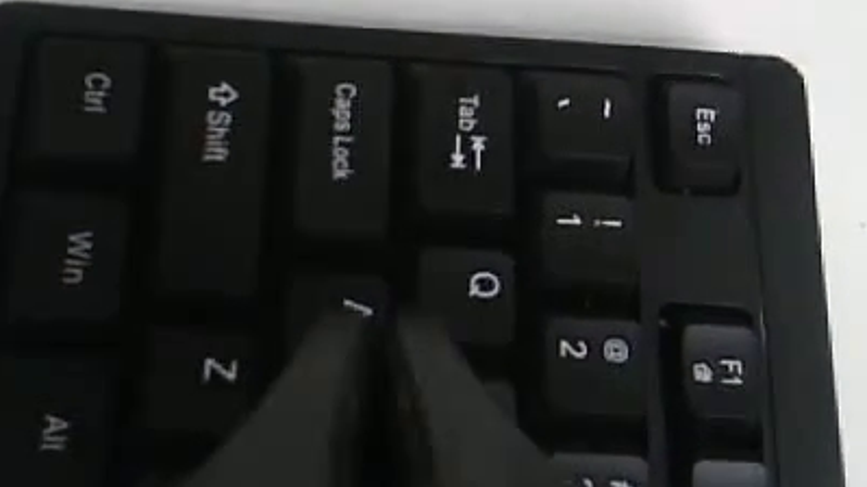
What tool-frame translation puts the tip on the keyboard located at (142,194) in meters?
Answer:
Left: 0.033 m, up: 0.011 m, forward: 0.044 m.
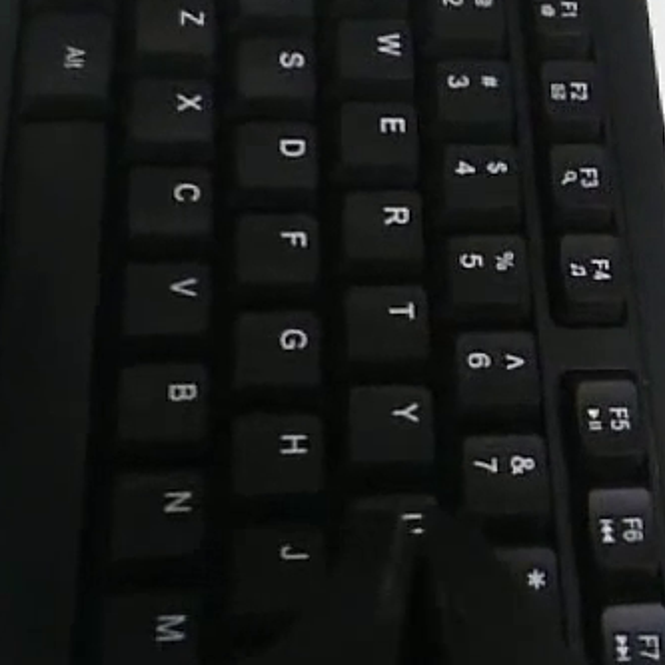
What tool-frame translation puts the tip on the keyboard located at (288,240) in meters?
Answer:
Left: 0.021 m, up: 0.032 m, forward: 0.073 m.
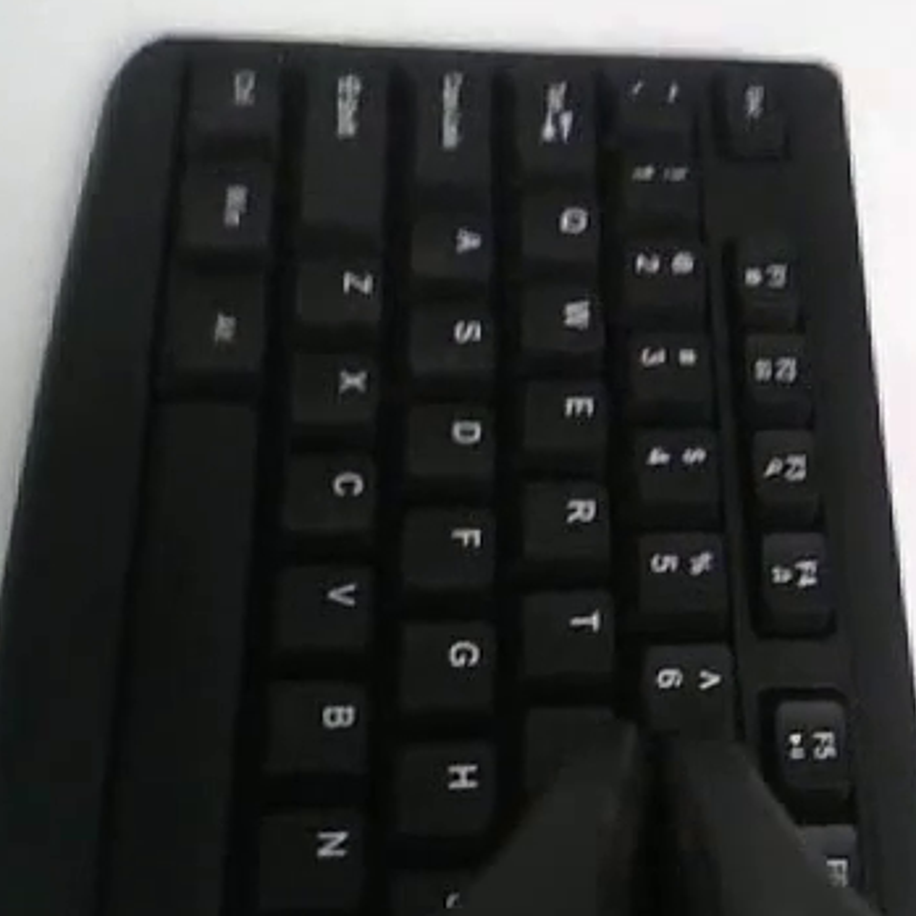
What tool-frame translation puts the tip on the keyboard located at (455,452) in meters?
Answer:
Left: 0.030 m, up: 0.009 m, forward: 0.104 m.
